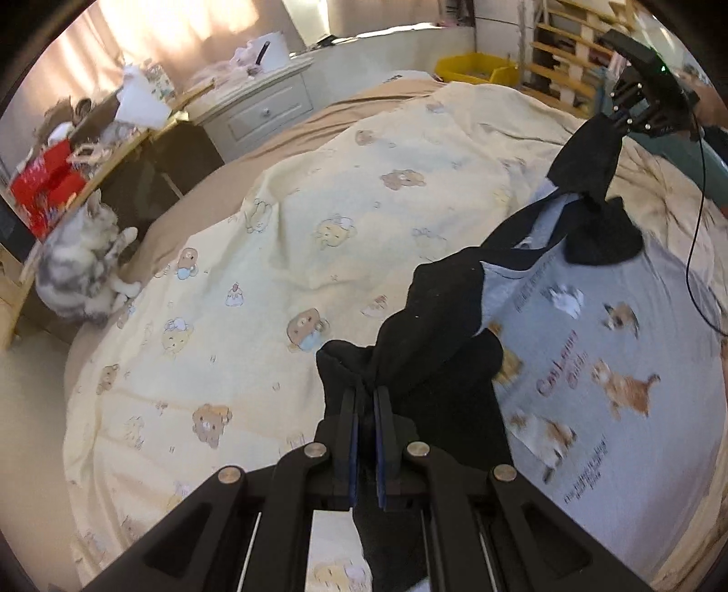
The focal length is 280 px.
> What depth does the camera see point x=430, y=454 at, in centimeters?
around 7.9 centimeters
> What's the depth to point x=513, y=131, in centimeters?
around 37.7 centimeters
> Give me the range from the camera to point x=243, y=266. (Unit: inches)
around 12.6 inches
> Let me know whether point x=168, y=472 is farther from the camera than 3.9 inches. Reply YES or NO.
YES
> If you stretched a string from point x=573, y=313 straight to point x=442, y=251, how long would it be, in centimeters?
around 17.5 centimeters
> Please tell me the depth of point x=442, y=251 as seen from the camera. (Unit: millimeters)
around 308 millimeters
